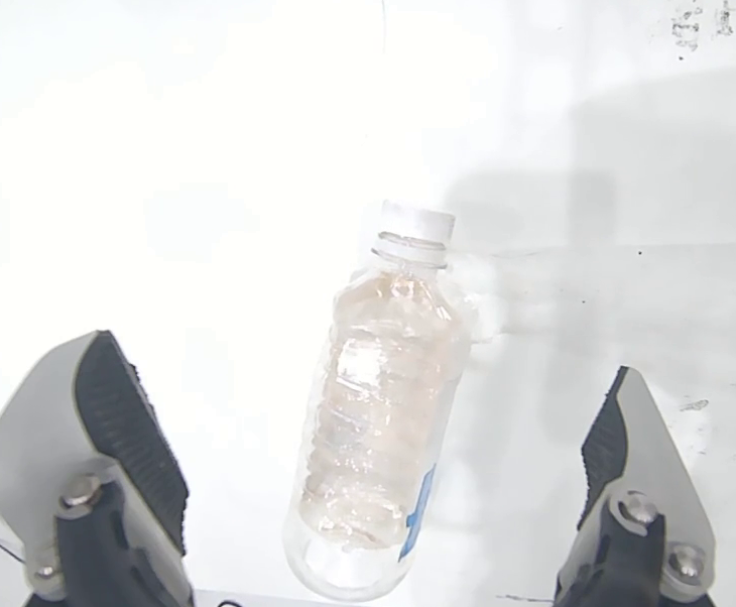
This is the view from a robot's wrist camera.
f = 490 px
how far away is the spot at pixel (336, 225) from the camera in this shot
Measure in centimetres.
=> It's 23.6 centimetres away.
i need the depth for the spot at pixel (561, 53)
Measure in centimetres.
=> Around 20.5 centimetres.
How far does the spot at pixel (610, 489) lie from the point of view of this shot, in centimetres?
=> 9.1 centimetres, roughly.
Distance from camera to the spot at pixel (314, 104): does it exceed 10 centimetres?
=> Yes.
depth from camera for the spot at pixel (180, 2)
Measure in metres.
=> I'd estimate 0.224 metres.
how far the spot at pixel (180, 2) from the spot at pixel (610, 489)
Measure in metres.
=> It's about 0.254 metres.
